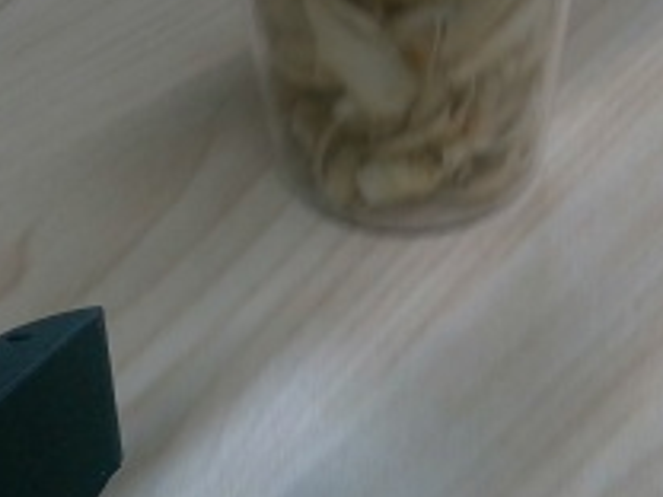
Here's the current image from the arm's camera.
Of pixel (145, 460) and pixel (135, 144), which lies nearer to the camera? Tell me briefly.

Should be pixel (145, 460).

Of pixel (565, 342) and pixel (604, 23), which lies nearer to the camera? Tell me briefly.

Should be pixel (565, 342).

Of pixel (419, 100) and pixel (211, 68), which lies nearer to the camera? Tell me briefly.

Should be pixel (419, 100).

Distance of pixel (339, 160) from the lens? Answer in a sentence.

The camera is 0.126 metres from pixel (339, 160).

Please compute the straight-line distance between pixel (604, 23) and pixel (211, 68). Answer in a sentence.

It comes to 0.097 metres.

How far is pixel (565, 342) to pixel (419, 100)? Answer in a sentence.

I'd say 0.047 metres.

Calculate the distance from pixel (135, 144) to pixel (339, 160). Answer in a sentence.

I'd say 0.055 metres.

